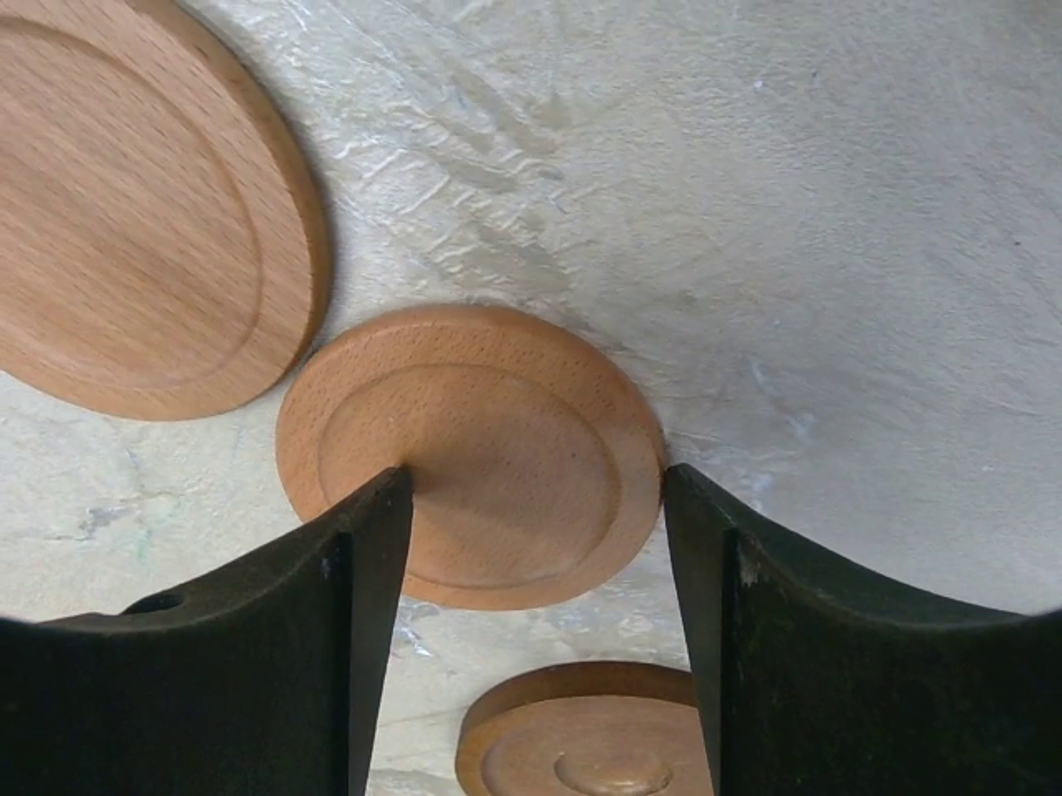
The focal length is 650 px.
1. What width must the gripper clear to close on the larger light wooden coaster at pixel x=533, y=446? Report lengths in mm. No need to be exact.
Around 91 millimetres
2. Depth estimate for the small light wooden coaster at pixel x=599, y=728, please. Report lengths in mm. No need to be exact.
Around 207 millimetres
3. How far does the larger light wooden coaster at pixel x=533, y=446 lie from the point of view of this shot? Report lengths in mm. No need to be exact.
Around 147 millimetres
